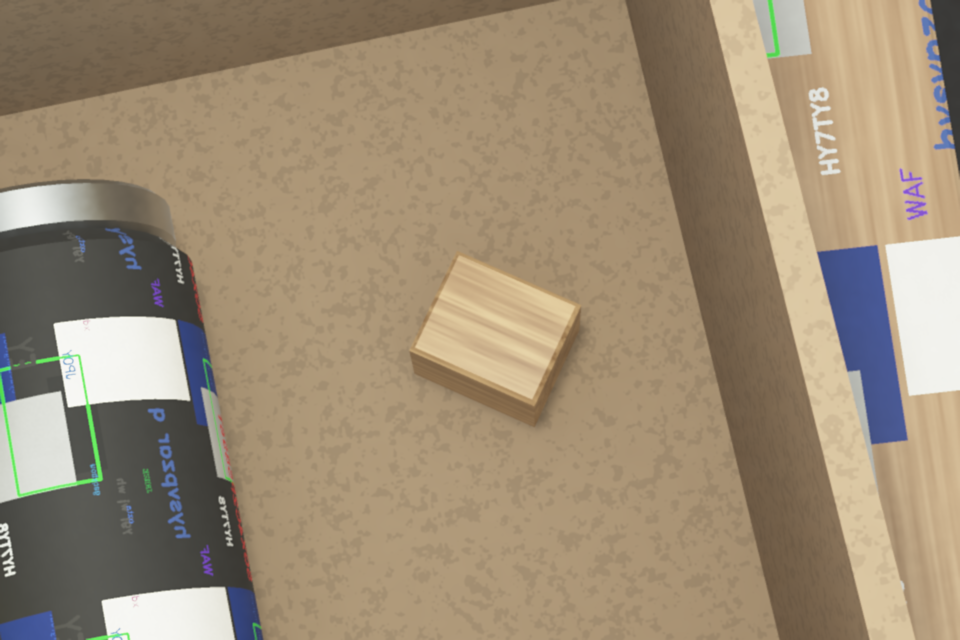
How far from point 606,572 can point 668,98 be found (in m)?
0.144

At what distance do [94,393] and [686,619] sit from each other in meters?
0.193

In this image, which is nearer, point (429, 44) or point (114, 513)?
point (114, 513)

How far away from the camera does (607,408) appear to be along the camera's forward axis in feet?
2.424

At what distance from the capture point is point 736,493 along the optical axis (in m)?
0.732

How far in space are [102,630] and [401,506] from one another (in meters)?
0.125

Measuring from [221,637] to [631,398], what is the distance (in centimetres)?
15.8

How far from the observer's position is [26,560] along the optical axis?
2.110ft

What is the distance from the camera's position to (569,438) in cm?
73.7

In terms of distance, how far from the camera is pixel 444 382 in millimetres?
733

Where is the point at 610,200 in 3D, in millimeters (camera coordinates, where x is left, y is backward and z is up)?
(-41, -755, 38)

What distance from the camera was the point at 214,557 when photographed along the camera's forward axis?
0.662m

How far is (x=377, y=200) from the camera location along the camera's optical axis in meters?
0.757

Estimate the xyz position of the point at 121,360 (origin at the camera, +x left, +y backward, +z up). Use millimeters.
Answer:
(99, -662, -11)

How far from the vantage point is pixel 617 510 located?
0.731 metres

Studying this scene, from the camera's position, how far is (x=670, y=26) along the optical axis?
0.675 meters

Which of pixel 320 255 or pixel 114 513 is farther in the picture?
pixel 320 255

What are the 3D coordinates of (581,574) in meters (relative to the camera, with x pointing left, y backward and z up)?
(-0.031, -0.727, -0.077)

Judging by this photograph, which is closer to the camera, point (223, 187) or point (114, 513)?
point (114, 513)

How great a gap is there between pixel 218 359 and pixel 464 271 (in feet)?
0.284

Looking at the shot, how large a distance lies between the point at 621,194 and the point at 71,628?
22.8 centimetres
